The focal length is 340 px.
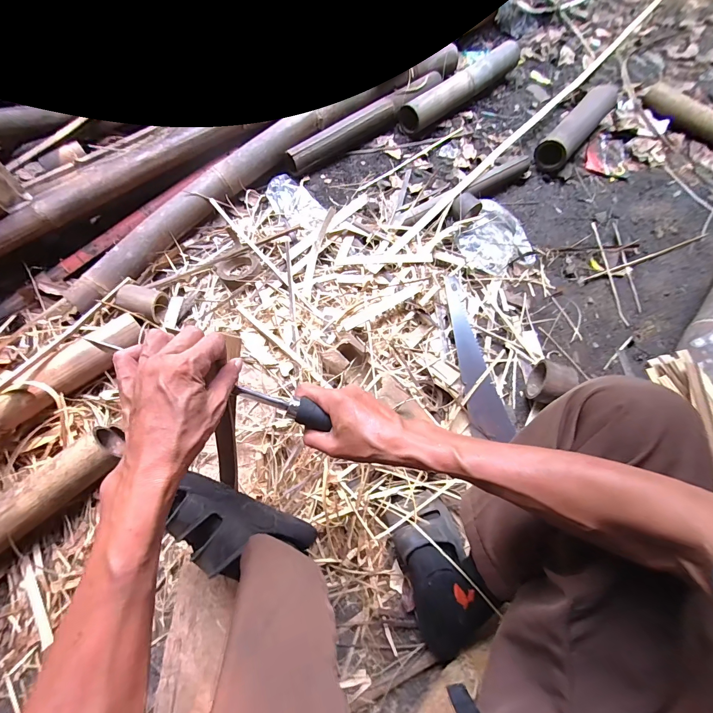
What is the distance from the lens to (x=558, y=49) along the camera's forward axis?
115.7cm

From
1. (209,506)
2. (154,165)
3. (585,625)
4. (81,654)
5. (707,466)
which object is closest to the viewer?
(81,654)

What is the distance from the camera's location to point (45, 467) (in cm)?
53.5

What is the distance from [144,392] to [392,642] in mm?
544

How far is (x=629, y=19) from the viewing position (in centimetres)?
125.9

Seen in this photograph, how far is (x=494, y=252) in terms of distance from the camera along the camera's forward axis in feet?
2.707

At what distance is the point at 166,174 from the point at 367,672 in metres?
1.091

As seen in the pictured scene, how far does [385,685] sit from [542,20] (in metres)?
1.937

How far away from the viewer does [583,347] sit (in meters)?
0.741

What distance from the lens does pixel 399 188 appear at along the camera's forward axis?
35.97 inches

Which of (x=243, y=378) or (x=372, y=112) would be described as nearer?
(x=243, y=378)

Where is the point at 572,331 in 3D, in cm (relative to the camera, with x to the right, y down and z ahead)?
(48.0, -5.6, 75.3)

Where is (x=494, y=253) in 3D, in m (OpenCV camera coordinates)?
(0.337, -0.250, 0.823)

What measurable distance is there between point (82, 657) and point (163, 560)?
1.356ft

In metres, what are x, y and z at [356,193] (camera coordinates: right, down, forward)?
(-0.001, -0.437, 0.904)

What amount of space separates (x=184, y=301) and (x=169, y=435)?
585mm

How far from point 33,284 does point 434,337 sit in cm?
88.2

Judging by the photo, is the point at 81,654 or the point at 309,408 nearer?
the point at 81,654

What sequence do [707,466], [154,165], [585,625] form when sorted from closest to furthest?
1. [707,466]
2. [585,625]
3. [154,165]

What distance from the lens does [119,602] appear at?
0.214 metres

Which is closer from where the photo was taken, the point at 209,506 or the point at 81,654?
the point at 81,654

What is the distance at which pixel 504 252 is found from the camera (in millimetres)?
823

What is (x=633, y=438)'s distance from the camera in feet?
0.986
